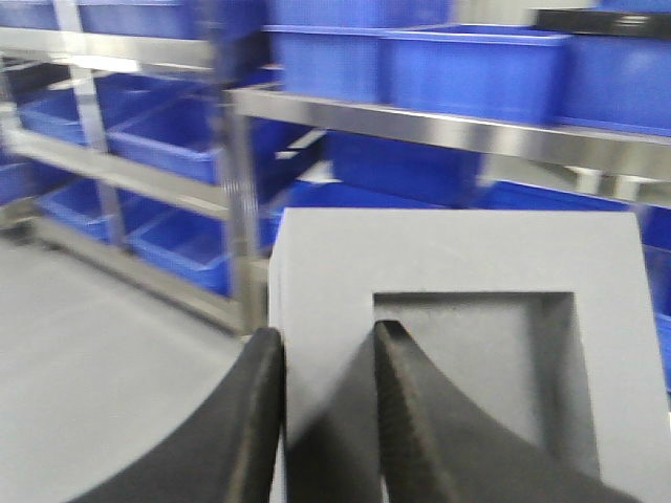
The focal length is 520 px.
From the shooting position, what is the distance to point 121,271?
6.754 ft

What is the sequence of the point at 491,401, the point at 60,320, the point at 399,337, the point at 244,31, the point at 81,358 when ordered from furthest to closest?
the point at 60,320, the point at 81,358, the point at 244,31, the point at 491,401, the point at 399,337

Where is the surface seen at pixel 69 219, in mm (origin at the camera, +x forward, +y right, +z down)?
(2184, -1060, -47)

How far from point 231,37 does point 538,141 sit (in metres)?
0.836

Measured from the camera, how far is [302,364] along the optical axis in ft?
0.381

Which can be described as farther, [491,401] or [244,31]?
[244,31]

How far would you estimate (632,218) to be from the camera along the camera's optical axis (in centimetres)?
13.1

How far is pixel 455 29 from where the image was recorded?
121.4cm

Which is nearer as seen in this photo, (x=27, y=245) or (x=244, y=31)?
(x=244, y=31)

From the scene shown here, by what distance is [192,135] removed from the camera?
1977mm

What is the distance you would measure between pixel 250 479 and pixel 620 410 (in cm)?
9.2

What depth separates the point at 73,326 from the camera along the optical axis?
6.188ft

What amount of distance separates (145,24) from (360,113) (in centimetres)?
74.4

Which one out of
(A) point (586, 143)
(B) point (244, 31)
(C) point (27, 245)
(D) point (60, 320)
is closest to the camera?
(A) point (586, 143)

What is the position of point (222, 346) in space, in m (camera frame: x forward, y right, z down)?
(1.778, -0.344, 0.396)

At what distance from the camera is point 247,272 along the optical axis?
156.5 cm

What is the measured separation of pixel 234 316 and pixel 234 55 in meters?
0.819

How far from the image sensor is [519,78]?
0.982 m

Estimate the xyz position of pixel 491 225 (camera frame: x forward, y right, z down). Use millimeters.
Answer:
(126, 41, -1)

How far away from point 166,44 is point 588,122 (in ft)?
3.567

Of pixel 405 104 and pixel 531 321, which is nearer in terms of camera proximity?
pixel 531 321

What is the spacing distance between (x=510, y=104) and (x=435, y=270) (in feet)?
3.218

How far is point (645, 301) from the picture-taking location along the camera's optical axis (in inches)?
5.00
